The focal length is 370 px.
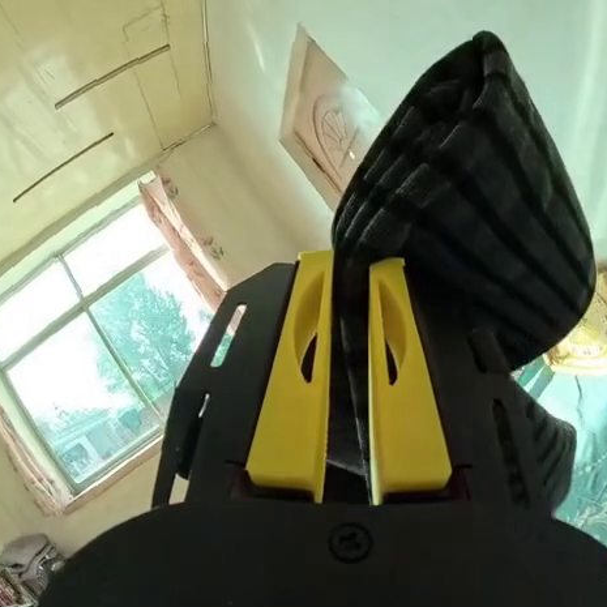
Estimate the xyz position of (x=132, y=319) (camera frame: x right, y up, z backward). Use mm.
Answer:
(-1737, -182, -3536)

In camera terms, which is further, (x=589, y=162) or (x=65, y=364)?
(x=65, y=364)

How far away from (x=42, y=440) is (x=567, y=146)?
470.9 centimetres

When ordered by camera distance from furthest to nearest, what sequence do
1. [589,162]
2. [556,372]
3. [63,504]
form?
[63,504] → [556,372] → [589,162]

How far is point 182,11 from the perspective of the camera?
188.2cm

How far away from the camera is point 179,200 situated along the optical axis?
10.646 feet

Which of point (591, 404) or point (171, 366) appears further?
point (171, 366)

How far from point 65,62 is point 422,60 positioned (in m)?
2.199

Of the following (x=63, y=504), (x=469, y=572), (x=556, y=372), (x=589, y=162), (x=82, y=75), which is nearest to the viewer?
(x=469, y=572)

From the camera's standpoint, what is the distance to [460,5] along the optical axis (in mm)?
717

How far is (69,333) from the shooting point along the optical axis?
3.471 metres

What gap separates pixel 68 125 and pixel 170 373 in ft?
7.853

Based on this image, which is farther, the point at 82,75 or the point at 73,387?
the point at 73,387

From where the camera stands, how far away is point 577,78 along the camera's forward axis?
59.3 centimetres

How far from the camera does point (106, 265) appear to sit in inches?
138.32

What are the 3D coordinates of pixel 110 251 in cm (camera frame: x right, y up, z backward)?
(-201.2, 49.4, -351.1)

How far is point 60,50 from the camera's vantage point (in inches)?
64.88

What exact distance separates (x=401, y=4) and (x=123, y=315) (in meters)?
3.566

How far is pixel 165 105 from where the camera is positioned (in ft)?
8.816

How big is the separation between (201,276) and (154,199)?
0.882m

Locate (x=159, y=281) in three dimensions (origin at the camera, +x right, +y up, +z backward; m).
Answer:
(-1.447, 0.200, -3.549)

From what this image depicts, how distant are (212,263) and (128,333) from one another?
118.9 centimetres

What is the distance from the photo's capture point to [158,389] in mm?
3514
